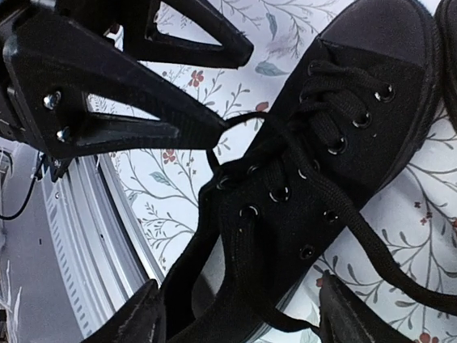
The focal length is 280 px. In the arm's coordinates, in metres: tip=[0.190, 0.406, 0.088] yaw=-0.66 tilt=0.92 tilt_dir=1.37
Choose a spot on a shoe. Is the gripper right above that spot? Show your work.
Shoe: at (349, 119)
Spot straight below the gripper: (267, 283)
Error right in the picture ≈ 0.044 m
Error up in the picture ≈ 0.067 m
Picture right, in the arm's axes = (cos(yaw), sin(yaw)) = (cos(-0.66), sin(-0.66)) = (0.790, -0.613)
Picture up, in the arm's axes = (-sin(yaw), cos(yaw)) = (0.613, 0.790)
Move = error right * picture right + error up * picture up = 0.044 * (0.790, -0.613) + 0.067 * (0.613, 0.790) = (0.076, 0.026) m
Target = tip + move = (0.190, 0.406) + (0.076, 0.026) = (0.266, 0.432) m
Distance to move = sqrt(0.076^2 + 0.026^2) = 0.080 m
Lined up (within 0.02 m)? 0.080 >= 0.02, so no
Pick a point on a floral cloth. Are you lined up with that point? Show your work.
Floral cloth: at (281, 0)
Spot straight below the gripper: (267, 283)
Error right in the picture ≈ 0.006 m
Error up in the picture ≈ 0.227 m
Picture right, in the arm's axes = (cos(yaw), sin(yaw)) = (cos(-0.66), sin(-0.66)) = (0.790, -0.613)
Picture up, in the arm's axes = (-sin(yaw), cos(yaw)) = (0.613, 0.790)
Move = error right * picture right + error up * picture up = 0.006 * (0.790, -0.613) + 0.227 * (0.613, 0.790) = (0.144, 0.176) m
Target = tip + move = (0.190, 0.406) + (0.144, 0.176) = (0.334, 0.582) m
Distance to move = sqrt(0.144^2 + 0.176^2) = 0.227 m
Lined up (within 0.02 m)? 0.227 >= 0.02, so no
